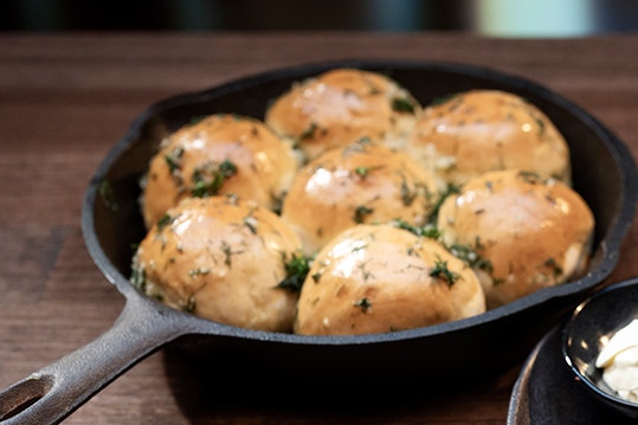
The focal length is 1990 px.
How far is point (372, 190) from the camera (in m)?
0.78
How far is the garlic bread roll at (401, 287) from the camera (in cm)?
72.9
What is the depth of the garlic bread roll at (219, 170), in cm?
80.1
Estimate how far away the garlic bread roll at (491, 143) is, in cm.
81.8
